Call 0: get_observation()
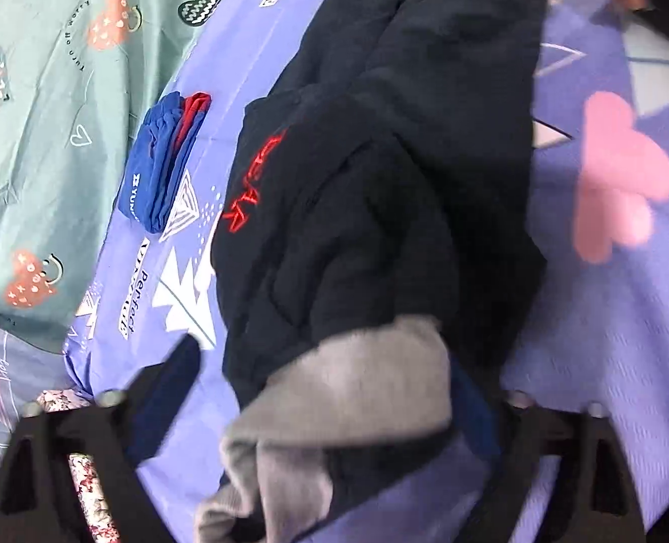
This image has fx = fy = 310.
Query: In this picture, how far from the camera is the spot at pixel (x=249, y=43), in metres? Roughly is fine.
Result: 0.37
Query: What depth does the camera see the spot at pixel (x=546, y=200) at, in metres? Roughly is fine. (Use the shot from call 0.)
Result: 0.11
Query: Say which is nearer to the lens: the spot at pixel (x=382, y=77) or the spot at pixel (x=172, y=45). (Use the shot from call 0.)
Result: spot at pixel (x=382, y=77)
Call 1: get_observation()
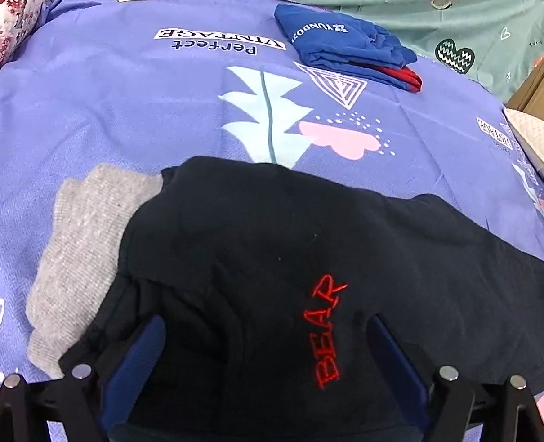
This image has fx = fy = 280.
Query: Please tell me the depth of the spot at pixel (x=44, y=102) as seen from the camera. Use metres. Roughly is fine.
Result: 0.19
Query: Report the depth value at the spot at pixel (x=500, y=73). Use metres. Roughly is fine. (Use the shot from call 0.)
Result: 0.14
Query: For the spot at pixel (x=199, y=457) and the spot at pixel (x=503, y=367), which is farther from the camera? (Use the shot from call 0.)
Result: spot at pixel (x=199, y=457)
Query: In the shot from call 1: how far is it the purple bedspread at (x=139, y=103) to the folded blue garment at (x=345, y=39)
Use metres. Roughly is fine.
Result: 0.28
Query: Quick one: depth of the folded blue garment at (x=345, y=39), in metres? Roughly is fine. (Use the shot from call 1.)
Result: 0.31
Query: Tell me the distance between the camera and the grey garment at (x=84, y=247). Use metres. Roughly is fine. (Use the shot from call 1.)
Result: 0.10
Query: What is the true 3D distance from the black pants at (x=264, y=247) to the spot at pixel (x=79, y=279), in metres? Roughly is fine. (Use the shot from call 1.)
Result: 0.08
